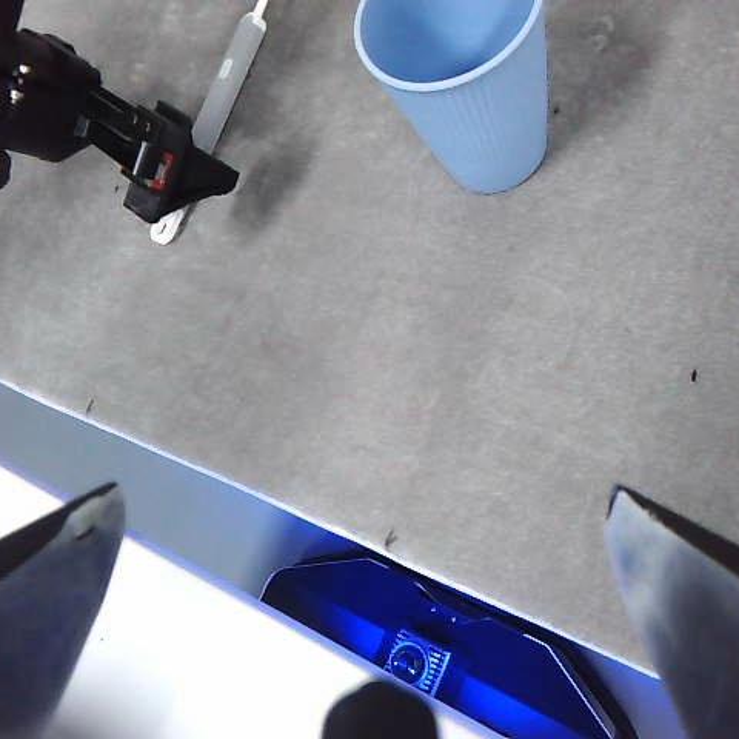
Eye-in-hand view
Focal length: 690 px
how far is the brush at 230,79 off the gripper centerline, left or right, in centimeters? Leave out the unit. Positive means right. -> -9.4
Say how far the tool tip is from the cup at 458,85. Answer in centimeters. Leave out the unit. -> 20.7
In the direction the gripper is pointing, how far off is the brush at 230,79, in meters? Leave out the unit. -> 0.397
